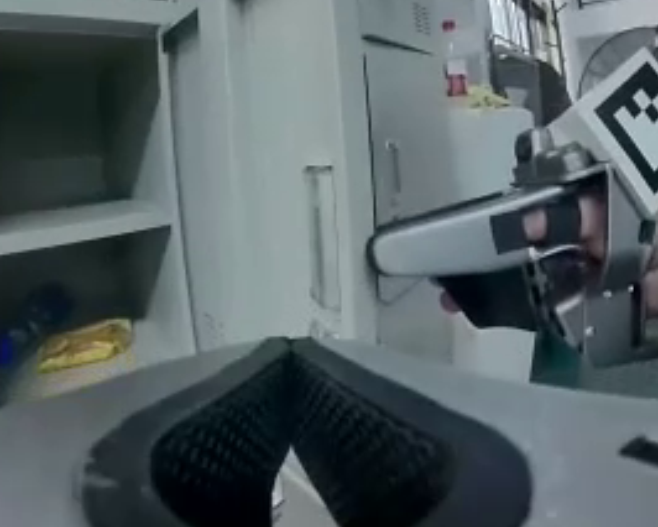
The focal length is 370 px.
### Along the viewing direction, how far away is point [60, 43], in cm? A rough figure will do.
32 cm

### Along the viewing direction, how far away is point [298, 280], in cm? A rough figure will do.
26 cm

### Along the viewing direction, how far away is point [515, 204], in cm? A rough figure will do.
17 cm

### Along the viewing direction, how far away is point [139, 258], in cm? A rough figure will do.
57 cm

